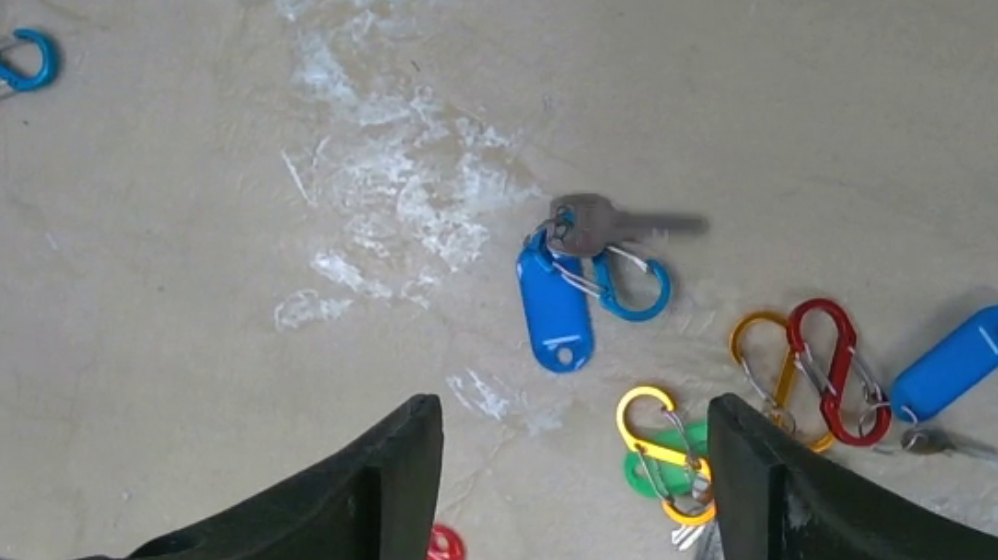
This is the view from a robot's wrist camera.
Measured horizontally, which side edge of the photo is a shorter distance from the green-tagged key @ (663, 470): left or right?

Right.

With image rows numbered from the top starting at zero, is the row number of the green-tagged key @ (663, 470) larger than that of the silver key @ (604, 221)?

Yes.

